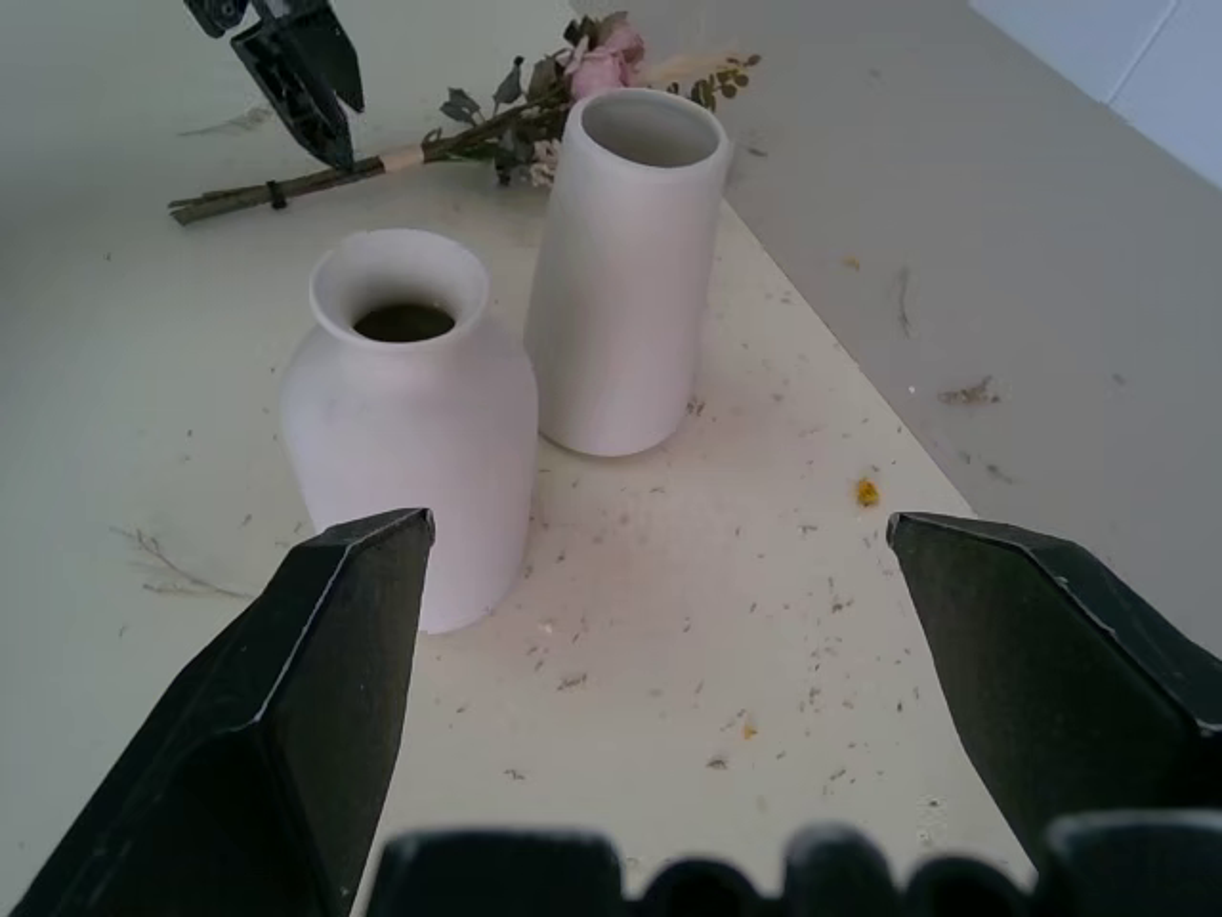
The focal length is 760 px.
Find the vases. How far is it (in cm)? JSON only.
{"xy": [409, 419], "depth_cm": 20.0}
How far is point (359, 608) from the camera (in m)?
0.077
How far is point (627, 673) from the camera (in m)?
0.288
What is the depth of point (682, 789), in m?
0.266
